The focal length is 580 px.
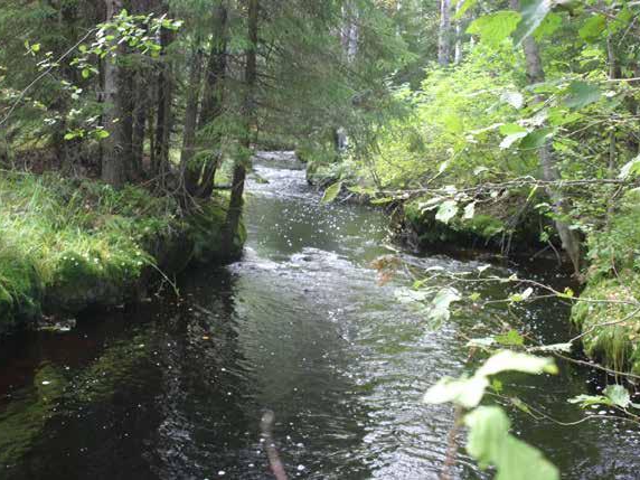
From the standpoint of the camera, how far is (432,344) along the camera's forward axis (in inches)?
270

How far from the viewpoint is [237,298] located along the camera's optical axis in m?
8.57

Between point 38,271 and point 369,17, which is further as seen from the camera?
point 369,17

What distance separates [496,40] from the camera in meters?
1.32

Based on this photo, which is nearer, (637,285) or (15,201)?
(637,285)

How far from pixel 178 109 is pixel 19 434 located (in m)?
6.95

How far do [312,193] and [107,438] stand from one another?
14636mm

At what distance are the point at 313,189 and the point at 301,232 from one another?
644 cm

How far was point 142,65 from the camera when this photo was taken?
27.5 ft

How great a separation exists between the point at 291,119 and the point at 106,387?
5.36 metres

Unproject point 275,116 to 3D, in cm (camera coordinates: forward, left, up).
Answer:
(937, 71, 197)

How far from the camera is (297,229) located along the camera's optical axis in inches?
534

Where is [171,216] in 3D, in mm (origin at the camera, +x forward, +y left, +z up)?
(8925, 2251, 357)

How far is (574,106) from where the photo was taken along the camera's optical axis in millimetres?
1415

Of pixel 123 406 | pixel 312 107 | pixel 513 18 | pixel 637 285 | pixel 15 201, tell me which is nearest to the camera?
pixel 513 18

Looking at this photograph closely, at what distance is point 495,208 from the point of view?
12.0 m

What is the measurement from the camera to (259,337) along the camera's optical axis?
711 centimetres

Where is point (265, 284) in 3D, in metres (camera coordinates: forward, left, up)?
(9.33, 0.86, -0.71)

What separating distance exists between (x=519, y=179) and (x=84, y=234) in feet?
21.7

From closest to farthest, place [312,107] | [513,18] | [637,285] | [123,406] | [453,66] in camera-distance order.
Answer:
[513,18], [123,406], [637,285], [312,107], [453,66]

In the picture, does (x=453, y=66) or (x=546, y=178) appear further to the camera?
(x=453, y=66)

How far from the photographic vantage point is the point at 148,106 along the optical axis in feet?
32.9

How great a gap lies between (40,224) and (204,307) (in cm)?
230
